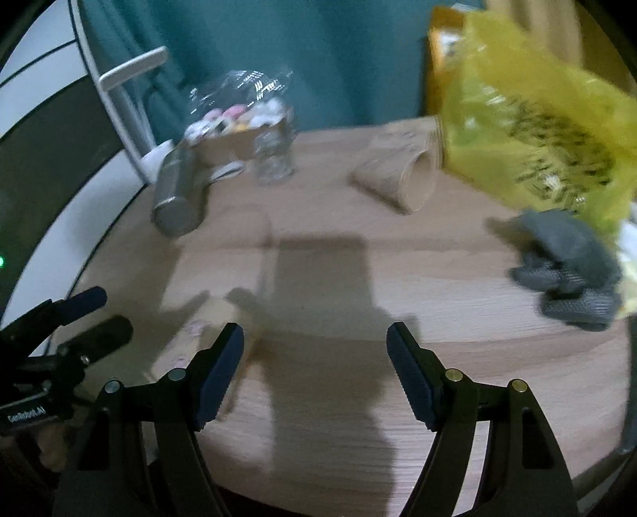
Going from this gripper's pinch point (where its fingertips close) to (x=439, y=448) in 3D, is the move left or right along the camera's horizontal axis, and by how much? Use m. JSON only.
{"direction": "right", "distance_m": 0.031}

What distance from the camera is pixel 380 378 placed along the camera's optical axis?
162 millimetres

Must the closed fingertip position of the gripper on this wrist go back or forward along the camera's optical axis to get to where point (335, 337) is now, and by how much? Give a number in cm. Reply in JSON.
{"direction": "forward", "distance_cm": 6.2}

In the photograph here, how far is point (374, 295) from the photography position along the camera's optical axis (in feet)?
0.68

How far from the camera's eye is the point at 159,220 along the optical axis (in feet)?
0.93

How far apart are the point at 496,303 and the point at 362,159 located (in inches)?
8.36

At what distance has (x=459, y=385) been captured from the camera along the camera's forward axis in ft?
0.21

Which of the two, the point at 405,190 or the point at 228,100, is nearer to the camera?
the point at 405,190

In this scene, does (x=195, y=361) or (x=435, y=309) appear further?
(x=435, y=309)

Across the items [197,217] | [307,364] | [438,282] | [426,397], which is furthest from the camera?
[197,217]

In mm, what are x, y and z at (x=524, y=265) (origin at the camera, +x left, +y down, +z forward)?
(-207, 5, 177)

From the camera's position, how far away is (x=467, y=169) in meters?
0.27

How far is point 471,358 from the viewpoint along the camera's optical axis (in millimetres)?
152

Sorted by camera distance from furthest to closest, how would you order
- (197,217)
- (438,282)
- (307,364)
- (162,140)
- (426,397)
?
(162,140) > (197,217) > (438,282) > (307,364) > (426,397)

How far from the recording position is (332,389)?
164mm

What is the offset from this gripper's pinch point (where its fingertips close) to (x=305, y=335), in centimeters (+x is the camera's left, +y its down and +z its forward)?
(0.9, 2.6, 6.8)

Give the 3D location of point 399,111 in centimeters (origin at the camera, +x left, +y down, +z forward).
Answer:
(-16.7, -29.6, 40.3)

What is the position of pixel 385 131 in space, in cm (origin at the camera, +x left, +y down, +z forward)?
(-10.3, -18.7, 31.2)

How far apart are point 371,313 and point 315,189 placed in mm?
196

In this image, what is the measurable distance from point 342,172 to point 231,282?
22.0 centimetres

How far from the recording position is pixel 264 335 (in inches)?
8.05

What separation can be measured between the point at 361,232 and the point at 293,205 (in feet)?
0.34

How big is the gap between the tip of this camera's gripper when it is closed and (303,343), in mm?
72

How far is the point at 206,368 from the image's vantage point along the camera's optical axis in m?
0.08

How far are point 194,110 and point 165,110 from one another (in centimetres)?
10.8

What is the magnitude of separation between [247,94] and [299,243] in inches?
13.50

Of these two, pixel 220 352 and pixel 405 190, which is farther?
pixel 405 190
